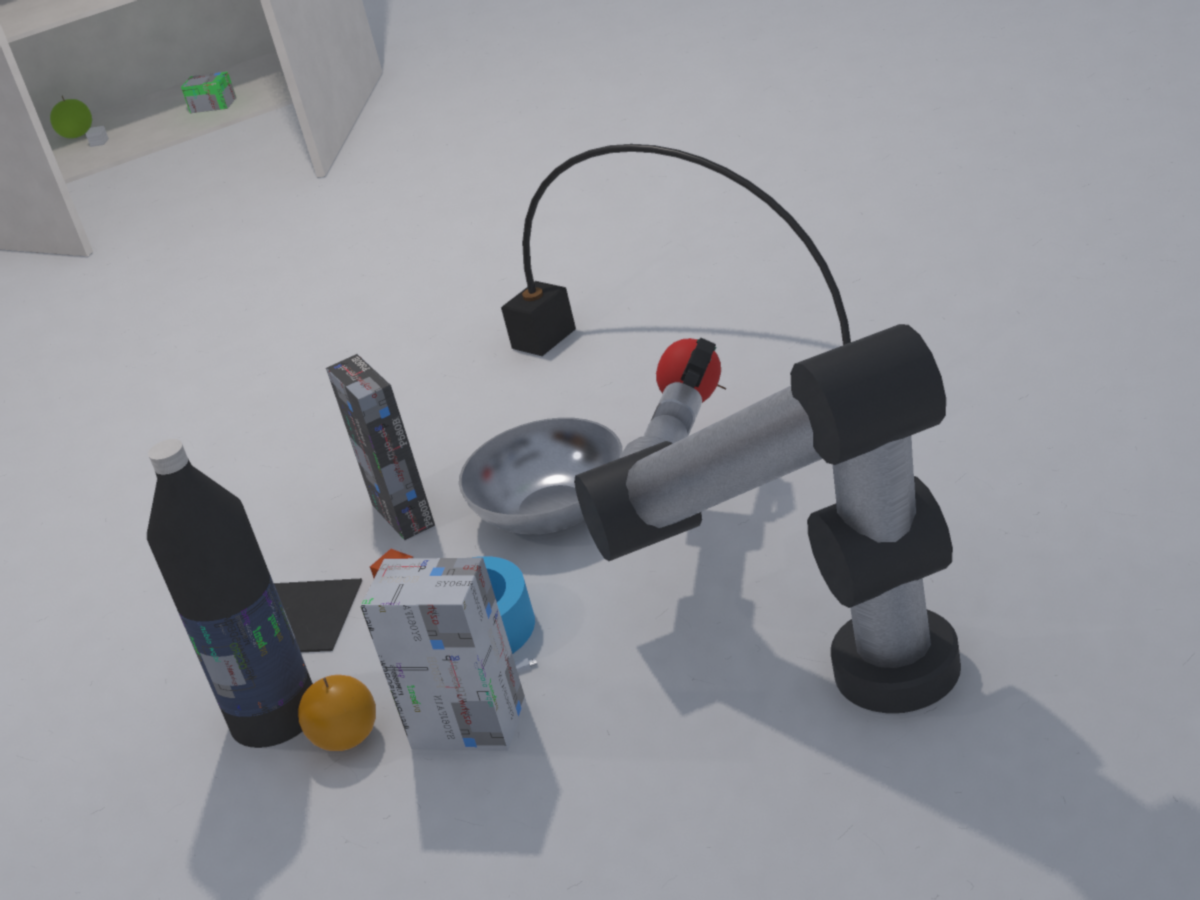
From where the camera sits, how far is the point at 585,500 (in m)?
1.585

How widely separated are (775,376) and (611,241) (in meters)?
0.447

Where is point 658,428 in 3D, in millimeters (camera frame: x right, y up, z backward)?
(57, 21, -1682)

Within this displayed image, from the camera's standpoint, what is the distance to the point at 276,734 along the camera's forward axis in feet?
5.289

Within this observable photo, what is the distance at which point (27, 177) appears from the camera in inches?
101.81

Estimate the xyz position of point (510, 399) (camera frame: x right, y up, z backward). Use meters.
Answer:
(-0.105, 0.059, -2.044)

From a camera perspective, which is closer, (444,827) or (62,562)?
(444,827)

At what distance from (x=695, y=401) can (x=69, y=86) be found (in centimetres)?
182.7

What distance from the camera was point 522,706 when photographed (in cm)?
158.8

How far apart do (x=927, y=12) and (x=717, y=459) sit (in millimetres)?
1547

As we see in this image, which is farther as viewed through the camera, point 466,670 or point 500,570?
point 500,570

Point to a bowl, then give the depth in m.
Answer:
(535, 473), 1.885 m

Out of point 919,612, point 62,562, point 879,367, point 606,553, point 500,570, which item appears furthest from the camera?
point 62,562

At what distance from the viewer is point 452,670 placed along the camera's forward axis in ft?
4.933

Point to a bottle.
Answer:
[226,600]

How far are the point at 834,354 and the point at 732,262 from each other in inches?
35.34

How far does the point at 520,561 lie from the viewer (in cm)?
177.8

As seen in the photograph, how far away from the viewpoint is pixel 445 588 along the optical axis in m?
1.479

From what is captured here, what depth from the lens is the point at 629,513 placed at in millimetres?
1550
